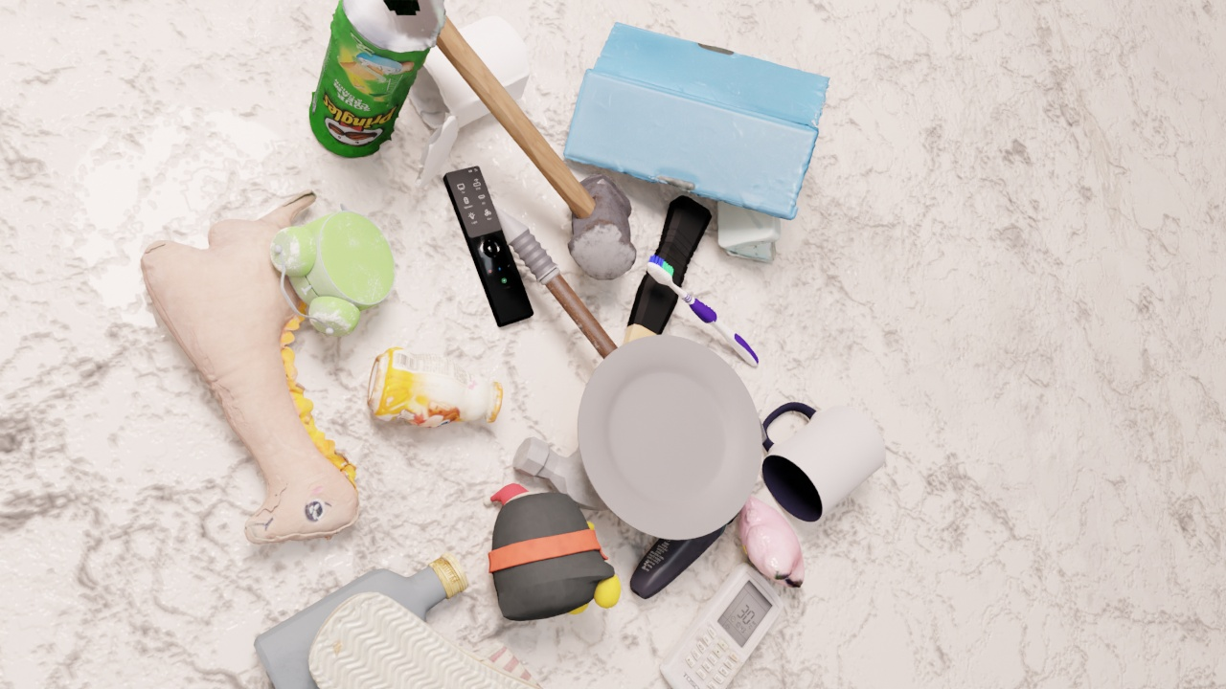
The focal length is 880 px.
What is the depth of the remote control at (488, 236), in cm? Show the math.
Edges: (459, 169), (516, 322)
Real size across the line of sight ~ 15.1 cm
Size in the image = sqrt((516 - 459)**2 + (322 - 169)**2) = 163 px
Depth = focal length * real size / size in the image = 880 * 15.1 / 163 = 81.5 cm
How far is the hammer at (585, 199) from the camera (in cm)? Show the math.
Edges: (447, 18), (614, 279)
Real size across the line of sight ~ 26.2 cm
Size in the image = sqrt((614 - 447)**2 + (279 - 18)**2) = 310 px
Depth = focal length * real size / size in the image = 880 * 26.2 / 310 = 74.4 cm
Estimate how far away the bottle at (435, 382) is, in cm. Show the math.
Edges: (369, 380), (502, 401)
Real size across the line of sight ~ 11.4 cm
Size in the image = sqrt((502 - 369)**2 + (401 - 380)**2) = 135 px
Depth = focal length * real size / size in the image = 880 * 11.4 / 135 = 74.3 cm
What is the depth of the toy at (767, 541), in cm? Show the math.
Edges: (748, 498), (798, 587)
Real size across the line of sight ~ 9.8 cm
Size in the image = sqrt((798 - 748)**2 + (587 - 498)**2) = 102 px
Depth = focal length * real size / size in the image = 880 * 9.8 / 102 = 84.5 cm
